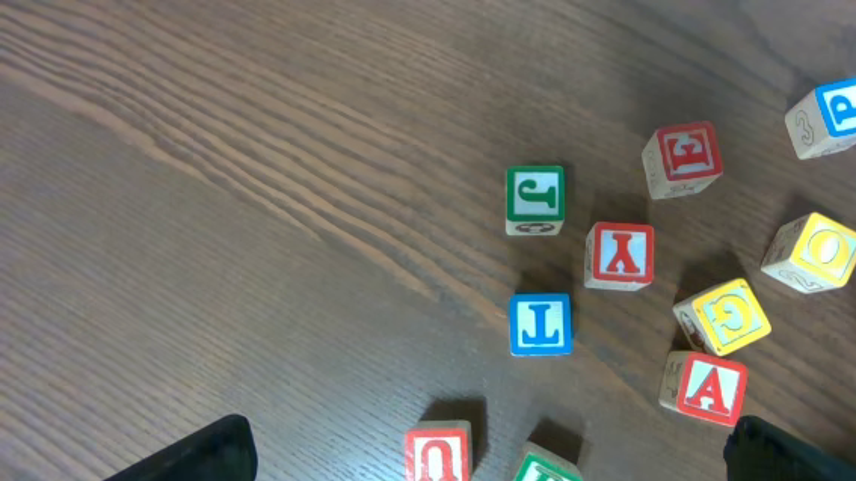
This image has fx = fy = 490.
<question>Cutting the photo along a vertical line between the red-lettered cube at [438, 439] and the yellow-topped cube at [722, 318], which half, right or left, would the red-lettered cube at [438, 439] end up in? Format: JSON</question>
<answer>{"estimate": "left"}</answer>
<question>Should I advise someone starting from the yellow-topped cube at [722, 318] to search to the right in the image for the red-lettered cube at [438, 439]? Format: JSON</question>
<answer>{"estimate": "no"}</answer>
